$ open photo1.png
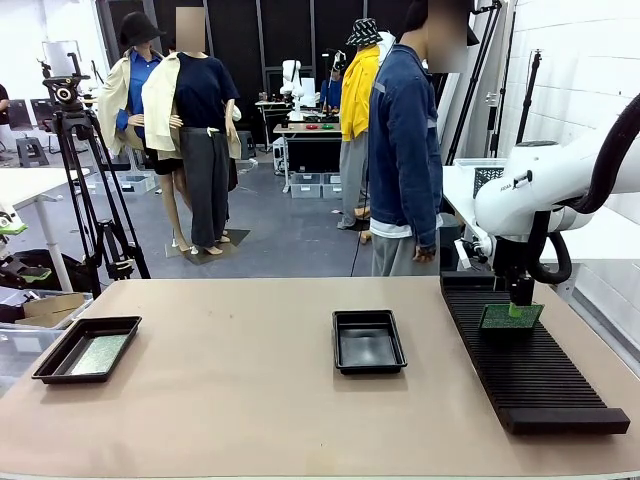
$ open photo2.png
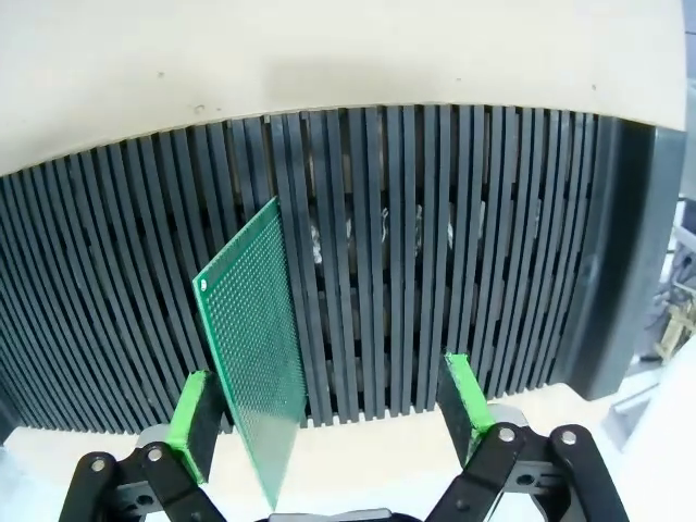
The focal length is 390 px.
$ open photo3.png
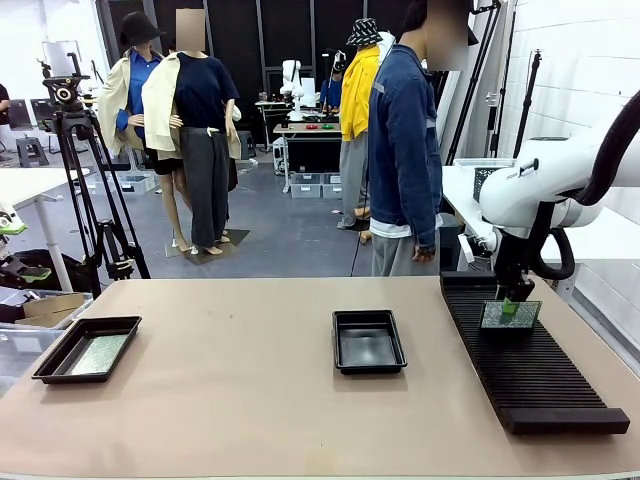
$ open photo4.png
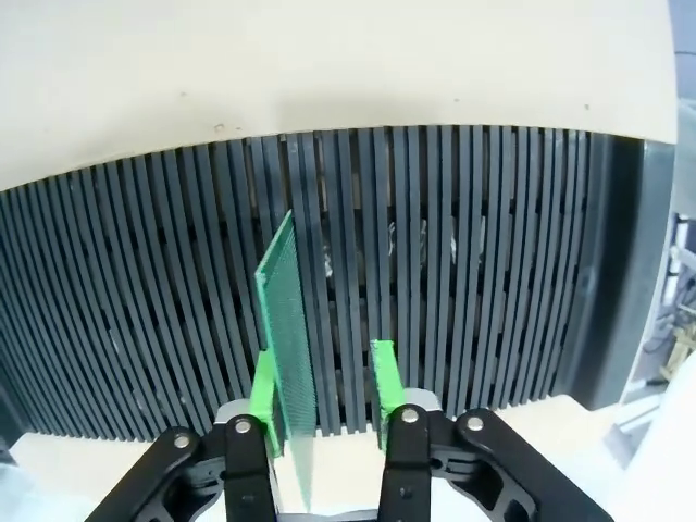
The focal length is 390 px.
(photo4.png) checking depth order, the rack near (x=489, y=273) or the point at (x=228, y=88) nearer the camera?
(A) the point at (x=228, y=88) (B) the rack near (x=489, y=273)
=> A
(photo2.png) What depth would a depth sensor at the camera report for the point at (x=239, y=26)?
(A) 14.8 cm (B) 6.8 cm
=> A
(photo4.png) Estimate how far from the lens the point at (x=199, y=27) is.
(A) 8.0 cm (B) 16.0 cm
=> B
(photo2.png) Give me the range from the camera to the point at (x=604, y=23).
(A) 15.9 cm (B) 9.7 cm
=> A
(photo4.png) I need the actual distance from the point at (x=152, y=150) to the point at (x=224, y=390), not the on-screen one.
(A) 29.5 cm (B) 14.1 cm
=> B
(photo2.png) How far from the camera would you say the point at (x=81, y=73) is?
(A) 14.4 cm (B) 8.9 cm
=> A
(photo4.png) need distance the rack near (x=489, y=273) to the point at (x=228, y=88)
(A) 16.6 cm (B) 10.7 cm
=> A
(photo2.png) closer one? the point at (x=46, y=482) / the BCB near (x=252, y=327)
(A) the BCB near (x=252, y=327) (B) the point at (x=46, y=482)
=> A
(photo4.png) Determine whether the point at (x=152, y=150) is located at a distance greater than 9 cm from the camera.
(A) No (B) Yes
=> B
